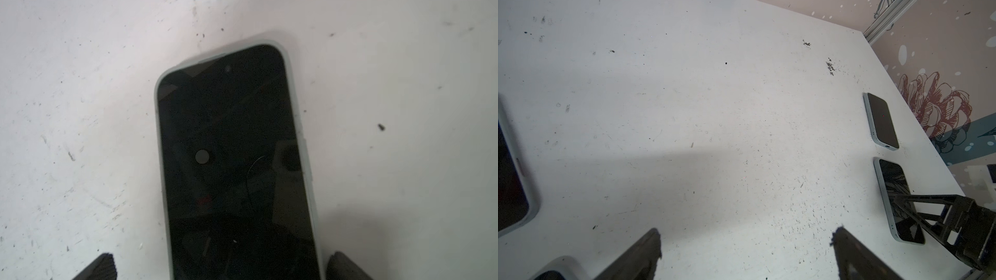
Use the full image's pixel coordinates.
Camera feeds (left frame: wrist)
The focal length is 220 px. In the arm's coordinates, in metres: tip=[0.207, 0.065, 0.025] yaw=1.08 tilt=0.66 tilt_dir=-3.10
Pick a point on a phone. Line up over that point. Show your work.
Phone: pixel (234, 184)
Spot straight below the gripper: (226, 254)
Offset right in the image ~ 0.005 m
Offset up in the image ~ 0.031 m
Image right, in the arm's axes = (cos(yaw), sin(yaw)) = (cos(1.08), sin(1.08)) = (0.471, 0.882)
Image up, in the arm's axes = (-sin(yaw), cos(yaw)) = (-0.882, 0.471)
Move = offset right * image right + offset up * image up = 0.005 * (0.471, 0.882) + 0.031 * (-0.882, 0.471) = (-0.025, 0.019) m
Target = tip + move = (0.207, 0.065) + (-0.025, 0.019) = (0.182, 0.084) m
Length of the move = sqrt((-0.025)**2 + 0.019**2) = 0.031 m
Lined up already (within 0.02 m)? 0.031 >= 0.02, so no
